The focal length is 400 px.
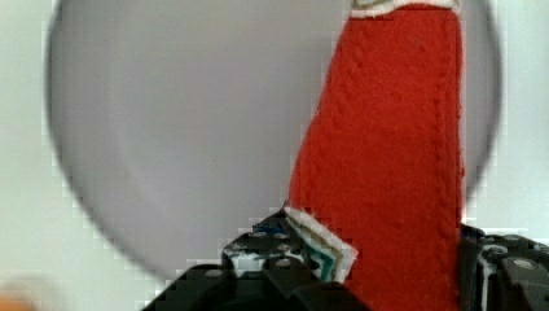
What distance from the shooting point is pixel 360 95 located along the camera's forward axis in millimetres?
160

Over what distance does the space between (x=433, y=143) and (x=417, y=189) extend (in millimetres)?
19

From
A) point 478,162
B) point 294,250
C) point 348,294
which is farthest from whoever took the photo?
point 478,162

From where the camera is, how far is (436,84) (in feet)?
0.519

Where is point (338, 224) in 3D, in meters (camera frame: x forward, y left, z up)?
(0.143, -0.021, -0.026)

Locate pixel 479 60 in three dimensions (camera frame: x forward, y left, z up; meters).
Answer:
(0.228, -0.113, 0.052)

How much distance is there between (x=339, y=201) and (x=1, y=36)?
198 millimetres

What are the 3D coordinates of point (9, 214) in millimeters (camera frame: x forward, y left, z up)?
(216, 147, -34)

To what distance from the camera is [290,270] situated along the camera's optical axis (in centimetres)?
10.6

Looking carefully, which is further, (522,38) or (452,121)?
(522,38)

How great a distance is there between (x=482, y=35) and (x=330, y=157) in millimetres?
140

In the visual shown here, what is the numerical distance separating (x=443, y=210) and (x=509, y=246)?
0.023m

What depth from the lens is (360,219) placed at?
0.470 ft

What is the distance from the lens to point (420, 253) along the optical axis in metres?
0.136

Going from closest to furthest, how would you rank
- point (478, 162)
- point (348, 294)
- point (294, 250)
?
point (348, 294) < point (294, 250) < point (478, 162)

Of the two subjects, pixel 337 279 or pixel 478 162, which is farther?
pixel 478 162

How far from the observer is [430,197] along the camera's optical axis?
14.3cm

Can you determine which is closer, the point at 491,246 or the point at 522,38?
the point at 491,246

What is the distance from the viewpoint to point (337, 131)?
0.156 meters

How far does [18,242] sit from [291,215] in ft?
0.546

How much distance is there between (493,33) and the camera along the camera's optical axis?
23.0cm

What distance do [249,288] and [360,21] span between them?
11.9 cm

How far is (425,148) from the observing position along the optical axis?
150 millimetres
